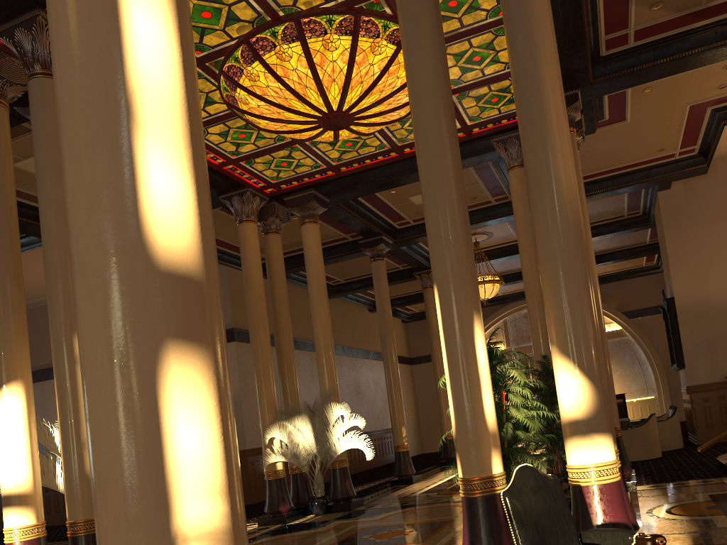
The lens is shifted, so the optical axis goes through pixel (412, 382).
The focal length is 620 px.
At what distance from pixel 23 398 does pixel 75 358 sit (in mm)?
847

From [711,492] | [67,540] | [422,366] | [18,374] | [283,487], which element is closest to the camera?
[18,374]

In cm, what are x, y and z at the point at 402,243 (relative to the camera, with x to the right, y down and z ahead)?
(-28, -349, 1552)

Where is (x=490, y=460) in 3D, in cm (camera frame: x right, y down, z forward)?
(60, 59, 463)

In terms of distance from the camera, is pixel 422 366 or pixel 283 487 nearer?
pixel 283 487

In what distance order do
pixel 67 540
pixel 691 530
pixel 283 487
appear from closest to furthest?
1. pixel 691 530
2. pixel 283 487
3. pixel 67 540

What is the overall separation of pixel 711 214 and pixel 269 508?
11396mm

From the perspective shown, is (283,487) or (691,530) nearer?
(691,530)

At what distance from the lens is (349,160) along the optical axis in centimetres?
1098

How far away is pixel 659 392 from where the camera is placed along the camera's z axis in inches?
961

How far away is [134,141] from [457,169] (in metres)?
3.66

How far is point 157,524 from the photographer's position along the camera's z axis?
1394 mm

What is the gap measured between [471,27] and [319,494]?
7529 mm

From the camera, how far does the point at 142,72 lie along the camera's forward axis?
1489 mm

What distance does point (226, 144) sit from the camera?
978 cm

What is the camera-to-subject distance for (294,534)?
29.9 feet

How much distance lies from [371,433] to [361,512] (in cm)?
1189

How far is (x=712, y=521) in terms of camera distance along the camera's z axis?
6.14m

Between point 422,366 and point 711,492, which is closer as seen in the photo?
point 711,492

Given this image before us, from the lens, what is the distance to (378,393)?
77.6 ft

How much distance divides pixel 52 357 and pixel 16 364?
1.94 ft

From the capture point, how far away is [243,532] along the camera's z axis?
1.55 meters

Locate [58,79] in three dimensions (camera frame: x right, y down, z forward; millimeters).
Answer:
(-874, -739, 1508)
